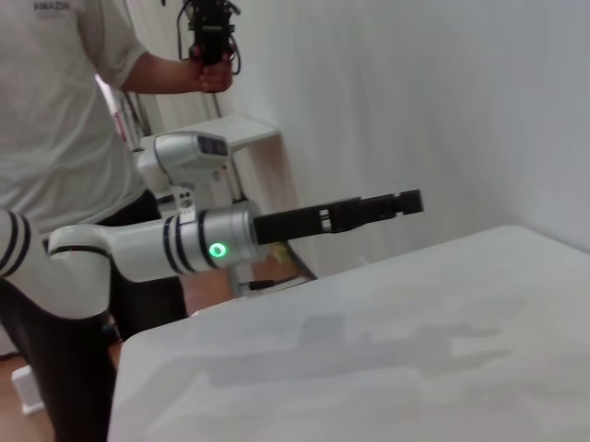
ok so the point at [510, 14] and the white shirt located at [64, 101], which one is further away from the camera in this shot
The white shirt located at [64, 101].
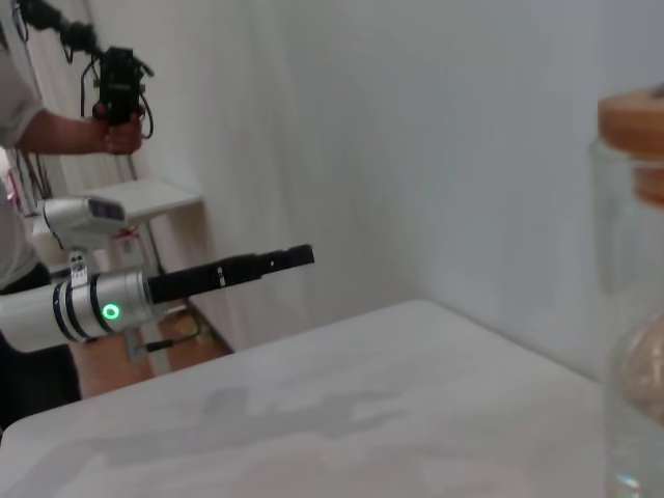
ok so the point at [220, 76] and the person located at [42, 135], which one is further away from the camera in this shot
The point at [220, 76].
